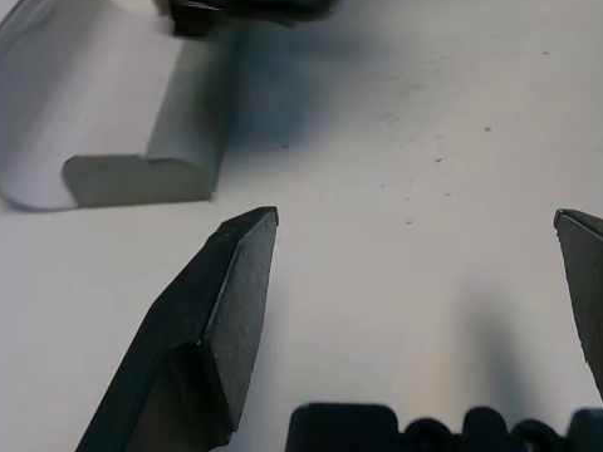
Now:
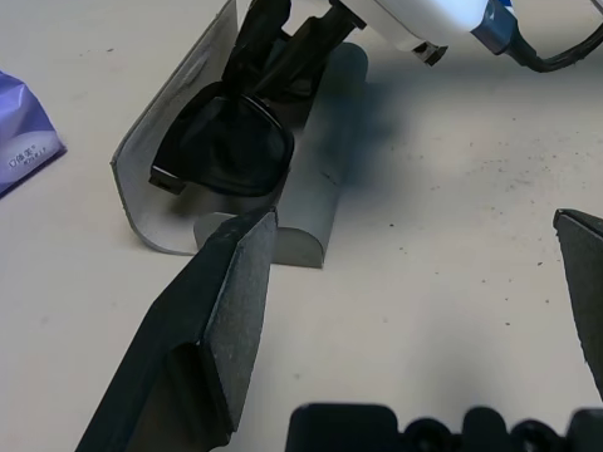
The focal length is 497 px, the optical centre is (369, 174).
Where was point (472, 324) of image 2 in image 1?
[373, 227]
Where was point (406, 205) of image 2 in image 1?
[299, 123]
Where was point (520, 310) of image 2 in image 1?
[421, 206]
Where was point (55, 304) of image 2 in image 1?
out of view
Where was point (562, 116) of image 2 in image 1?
[455, 16]
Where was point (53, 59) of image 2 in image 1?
out of view
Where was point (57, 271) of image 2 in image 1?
out of view
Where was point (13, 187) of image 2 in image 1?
out of view
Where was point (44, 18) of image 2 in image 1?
out of view
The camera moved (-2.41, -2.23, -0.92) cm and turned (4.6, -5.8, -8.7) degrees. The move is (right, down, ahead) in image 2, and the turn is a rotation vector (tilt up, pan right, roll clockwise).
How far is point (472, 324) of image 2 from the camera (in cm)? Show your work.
In image 1: (373, 227)
Lens distortion: small
Corrected for the turn = (373, 227) rotated by (-4.6, 5.8, 8.7) degrees = (412, 272)
Shift in x = 412 - 472 = -60 px
Pixels from centre = 412 - 369 = 43 px
Depth = (focal length * move right - pixels from centre * move ahead) / shift = (497 * (-2.41) - 43 * (-0.92)) / (-60) = (-1197.77 - (-39.56)) / (-60) = -1158.21 / (-60) = 19.3 cm
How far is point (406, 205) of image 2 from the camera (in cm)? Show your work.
In image 1: (299, 123)
Lens distortion: small
Corrected for the turn = (299, 123) rotated by (-4.6, 5.8, 8.7) degrees = (355, 157)
Shift in x = 355 - 406 = -51 px
Pixels from centre = 355 - 369 = -14 px
Depth = (focal length * move right - pixels from centre * move ahead) / shift = (497 * (-2.41) - (-14) * (-0.92)) / (-51) = (-1197.77 - 12.88) / (-51) = -1210.65 / (-51) = 23.7 cm
